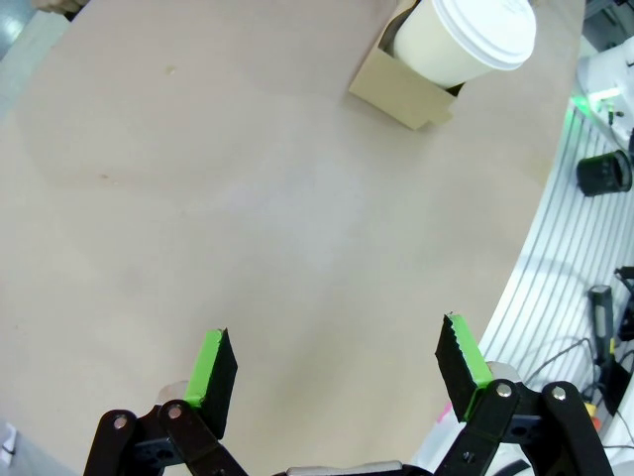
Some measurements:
how far is the spot at (x=56, y=416) from the spot at (x=373, y=311) in real life
Give it in cm. Digits only.
=> 37.4
Is the spot at (x=434, y=387) nearer the camera than the spot at (x=93, y=93), or is it the reverse?
=> spot at (x=93, y=93)
How far apart, point to point, are the spot at (x=434, y=387) and the spot at (x=108, y=183) (cm)? Digits only.
=> 40.6
The spot at (x=108, y=183) — depth (cm)? Digits only.
=> 31.0
